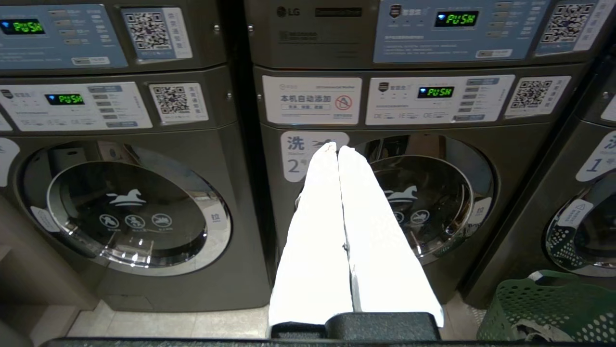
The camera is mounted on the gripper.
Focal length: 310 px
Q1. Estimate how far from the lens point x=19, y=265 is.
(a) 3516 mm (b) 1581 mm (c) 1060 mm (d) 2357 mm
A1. c

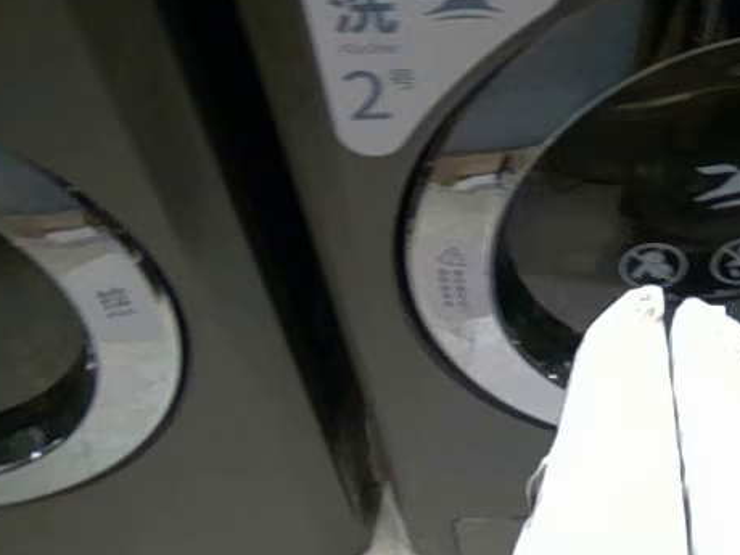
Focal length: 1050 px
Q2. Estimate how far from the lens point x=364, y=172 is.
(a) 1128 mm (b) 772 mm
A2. b

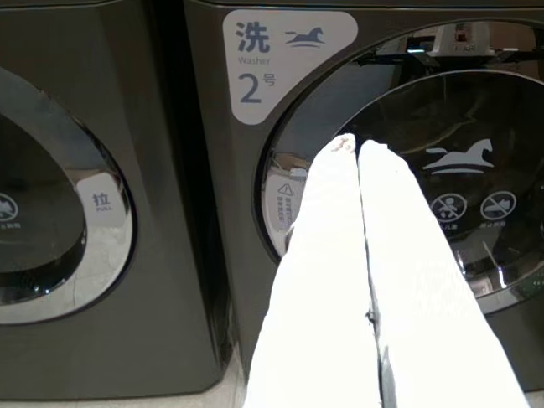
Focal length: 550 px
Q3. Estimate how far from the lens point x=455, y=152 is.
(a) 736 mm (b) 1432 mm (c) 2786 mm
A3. a

